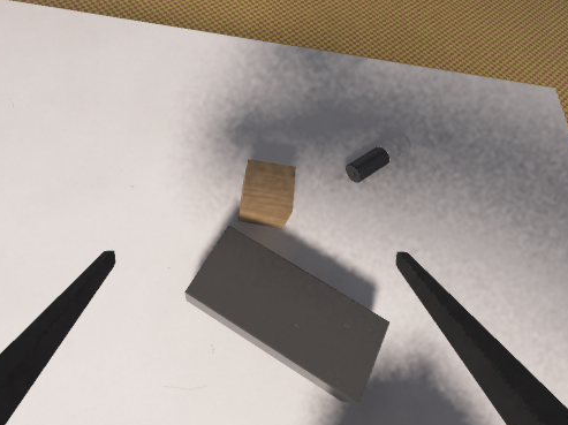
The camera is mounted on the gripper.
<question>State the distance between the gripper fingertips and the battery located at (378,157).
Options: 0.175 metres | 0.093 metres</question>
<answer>0.175 metres</answer>
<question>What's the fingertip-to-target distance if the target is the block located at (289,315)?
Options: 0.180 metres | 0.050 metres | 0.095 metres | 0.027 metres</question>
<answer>0.095 metres</answer>
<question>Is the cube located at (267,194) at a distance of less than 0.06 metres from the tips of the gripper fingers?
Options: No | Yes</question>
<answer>No</answer>
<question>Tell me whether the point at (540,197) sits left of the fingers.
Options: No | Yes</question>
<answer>No</answer>
